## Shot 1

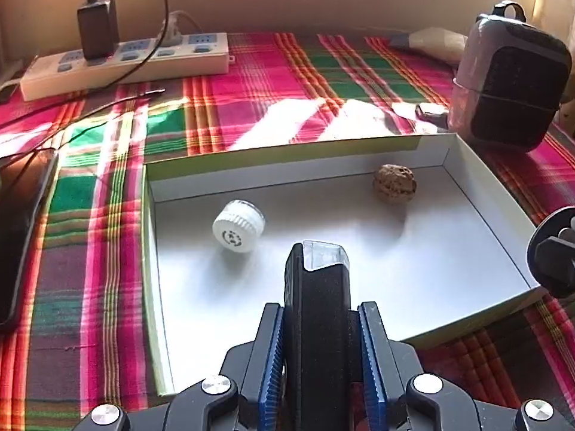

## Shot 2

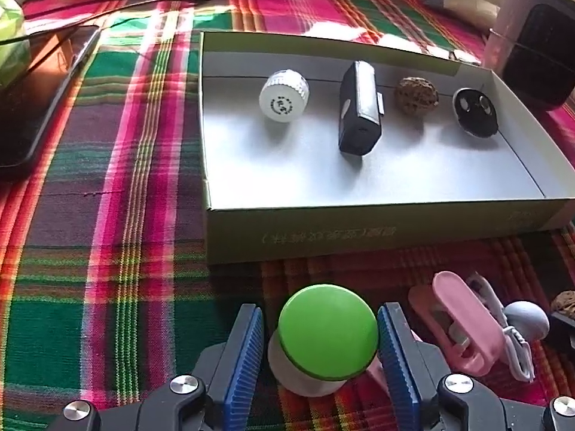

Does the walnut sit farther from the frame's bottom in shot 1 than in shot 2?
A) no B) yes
A
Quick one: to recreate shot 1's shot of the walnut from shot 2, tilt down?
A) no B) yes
A
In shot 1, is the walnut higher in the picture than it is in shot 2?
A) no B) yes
A
